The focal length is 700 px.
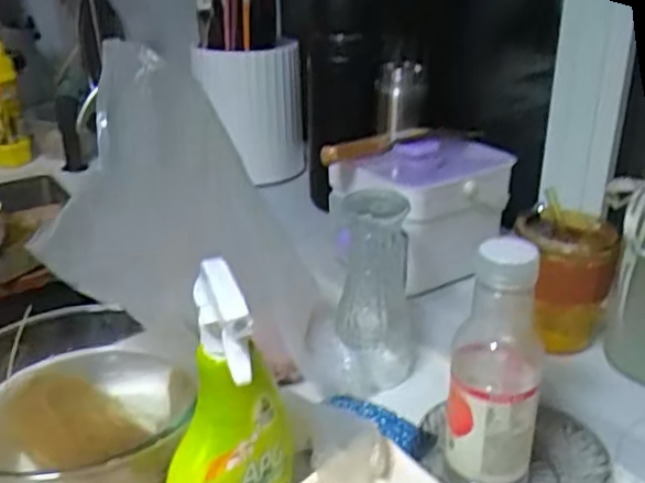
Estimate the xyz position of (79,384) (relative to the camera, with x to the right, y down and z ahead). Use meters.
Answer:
(-0.198, 0.117, 0.569)

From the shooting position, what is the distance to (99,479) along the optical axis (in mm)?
478

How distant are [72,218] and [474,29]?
1020 millimetres

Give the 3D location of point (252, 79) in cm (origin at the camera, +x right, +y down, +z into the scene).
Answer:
(-10.3, -23.8, 103.6)

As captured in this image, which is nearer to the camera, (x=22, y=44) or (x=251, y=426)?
(x=251, y=426)

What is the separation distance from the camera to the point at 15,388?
1.825 ft

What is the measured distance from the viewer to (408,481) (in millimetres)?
517

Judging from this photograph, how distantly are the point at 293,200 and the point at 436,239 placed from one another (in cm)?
36.6

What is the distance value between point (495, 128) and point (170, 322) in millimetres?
460

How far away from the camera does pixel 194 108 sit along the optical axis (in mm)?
526

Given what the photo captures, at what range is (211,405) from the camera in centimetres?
44.9

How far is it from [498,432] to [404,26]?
628mm

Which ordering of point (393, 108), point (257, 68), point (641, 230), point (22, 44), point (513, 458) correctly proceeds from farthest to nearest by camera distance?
point (22, 44) → point (257, 68) → point (393, 108) → point (641, 230) → point (513, 458)

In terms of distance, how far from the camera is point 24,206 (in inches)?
45.90

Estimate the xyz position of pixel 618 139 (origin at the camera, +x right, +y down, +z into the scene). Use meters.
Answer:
(0.285, -0.099, 0.685)

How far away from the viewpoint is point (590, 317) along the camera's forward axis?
630 mm

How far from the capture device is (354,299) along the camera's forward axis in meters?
0.637

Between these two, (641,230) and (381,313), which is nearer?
(641,230)

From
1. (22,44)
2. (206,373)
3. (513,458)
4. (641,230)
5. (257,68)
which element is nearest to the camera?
(206,373)

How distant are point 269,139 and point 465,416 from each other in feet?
2.379

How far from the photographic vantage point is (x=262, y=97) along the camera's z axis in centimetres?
107.2

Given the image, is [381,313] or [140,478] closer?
[140,478]

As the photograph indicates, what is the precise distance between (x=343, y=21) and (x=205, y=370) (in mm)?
573
